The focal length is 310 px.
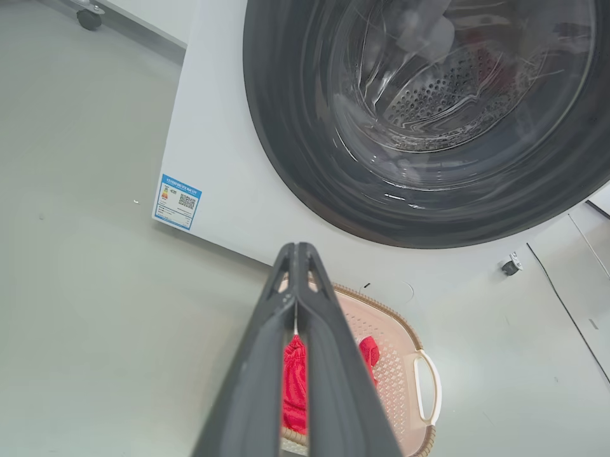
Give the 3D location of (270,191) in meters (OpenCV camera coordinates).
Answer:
(-0.056, -0.060, 0.504)

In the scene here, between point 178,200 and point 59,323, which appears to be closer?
point 59,323

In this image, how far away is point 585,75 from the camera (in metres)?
0.359

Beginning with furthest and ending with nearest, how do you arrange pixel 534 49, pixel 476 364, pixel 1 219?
pixel 476 364 → pixel 1 219 → pixel 534 49

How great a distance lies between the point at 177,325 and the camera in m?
0.495

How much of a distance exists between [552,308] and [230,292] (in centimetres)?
144.8

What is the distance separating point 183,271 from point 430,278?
473 mm

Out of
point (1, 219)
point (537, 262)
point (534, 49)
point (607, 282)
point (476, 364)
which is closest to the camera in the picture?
point (534, 49)

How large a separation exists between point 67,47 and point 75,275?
2.455ft

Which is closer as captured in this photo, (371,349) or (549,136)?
(549,136)

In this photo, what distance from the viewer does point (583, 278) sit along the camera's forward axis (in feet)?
5.582

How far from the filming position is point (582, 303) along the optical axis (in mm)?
1487

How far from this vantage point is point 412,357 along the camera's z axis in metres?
0.518

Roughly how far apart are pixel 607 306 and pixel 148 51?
2477 millimetres

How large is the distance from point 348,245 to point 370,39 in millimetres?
319

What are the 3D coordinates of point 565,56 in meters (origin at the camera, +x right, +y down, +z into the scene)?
(0.303, -0.201, 0.359)

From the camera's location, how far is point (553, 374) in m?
1.015

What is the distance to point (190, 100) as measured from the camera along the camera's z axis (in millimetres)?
423

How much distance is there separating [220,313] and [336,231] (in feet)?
0.841

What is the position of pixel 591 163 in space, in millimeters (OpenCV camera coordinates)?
(370, -84, 396)

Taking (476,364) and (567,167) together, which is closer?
(567,167)

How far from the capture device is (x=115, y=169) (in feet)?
2.097

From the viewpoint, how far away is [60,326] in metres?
0.409
